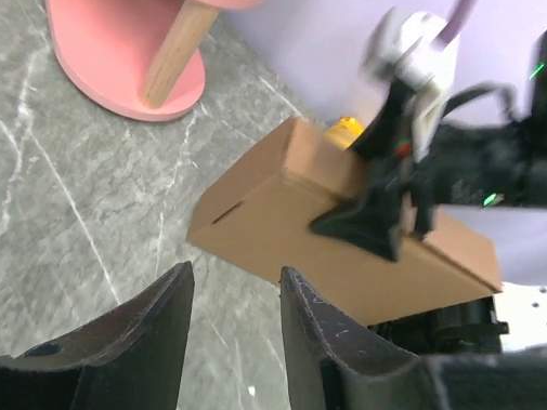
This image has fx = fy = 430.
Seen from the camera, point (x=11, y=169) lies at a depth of 15 inches.
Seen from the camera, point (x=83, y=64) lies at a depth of 18 inches.
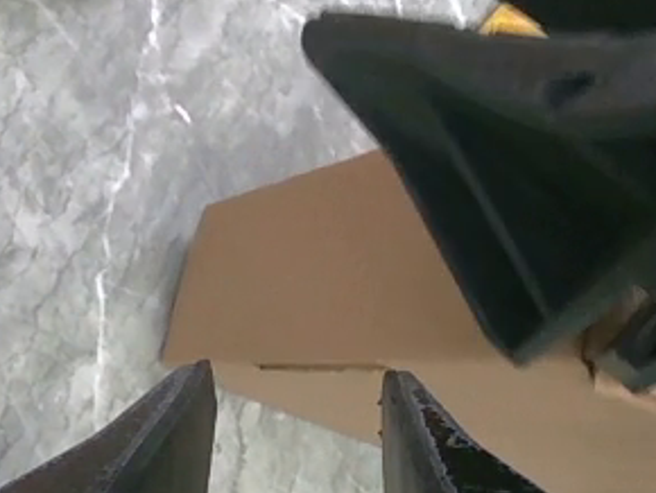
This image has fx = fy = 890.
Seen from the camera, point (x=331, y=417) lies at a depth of 12 inches.
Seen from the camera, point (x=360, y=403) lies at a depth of 11 inches.
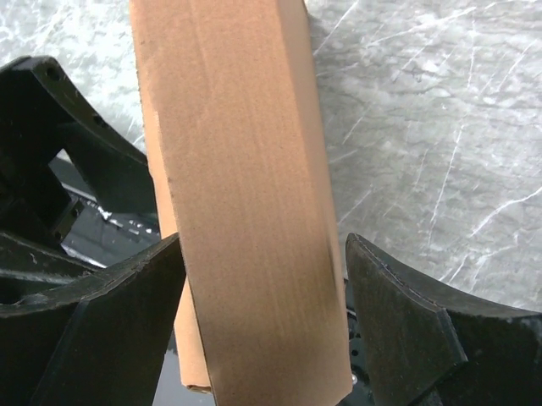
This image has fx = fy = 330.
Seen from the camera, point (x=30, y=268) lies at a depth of 5 inches.
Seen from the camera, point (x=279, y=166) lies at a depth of 5 inches.
